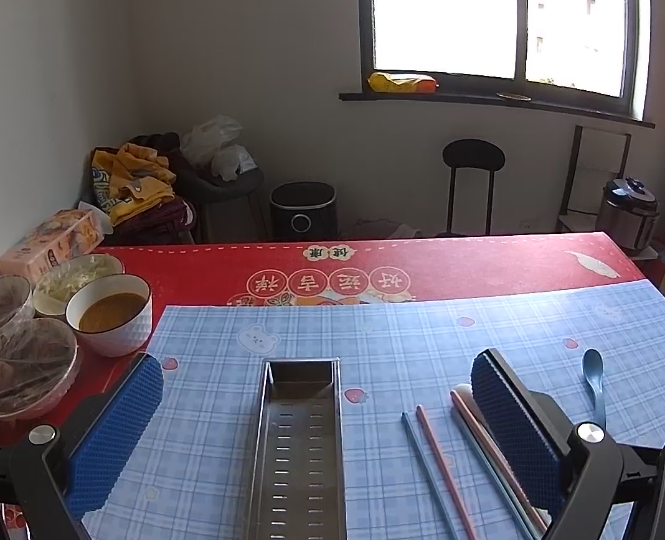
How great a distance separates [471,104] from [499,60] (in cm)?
31.3

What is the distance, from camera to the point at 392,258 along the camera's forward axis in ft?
2.43

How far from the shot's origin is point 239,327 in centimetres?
58.6

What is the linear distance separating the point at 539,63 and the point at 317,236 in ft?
4.10

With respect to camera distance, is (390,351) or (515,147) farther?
(515,147)

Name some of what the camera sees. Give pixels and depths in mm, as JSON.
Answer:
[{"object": "metal tray", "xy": [299, 478], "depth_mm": 377}, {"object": "red worktop", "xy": [443, 265], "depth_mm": 714}]

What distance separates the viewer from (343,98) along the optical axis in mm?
1275

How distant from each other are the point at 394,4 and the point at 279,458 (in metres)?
1.52

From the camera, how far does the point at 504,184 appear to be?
4.871 feet

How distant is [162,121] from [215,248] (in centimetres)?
83.1

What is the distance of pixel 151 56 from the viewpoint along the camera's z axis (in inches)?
45.39

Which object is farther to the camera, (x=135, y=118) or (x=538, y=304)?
(x=135, y=118)

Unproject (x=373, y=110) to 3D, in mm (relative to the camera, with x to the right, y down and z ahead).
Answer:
(154, -582, 1315)

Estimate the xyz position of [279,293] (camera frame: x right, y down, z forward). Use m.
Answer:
(-0.092, 0.042, 0.658)

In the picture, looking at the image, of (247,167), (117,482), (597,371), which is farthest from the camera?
(247,167)

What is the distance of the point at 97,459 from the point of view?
0.07 m

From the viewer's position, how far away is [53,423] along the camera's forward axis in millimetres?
394

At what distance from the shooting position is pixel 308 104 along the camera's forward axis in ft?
4.26
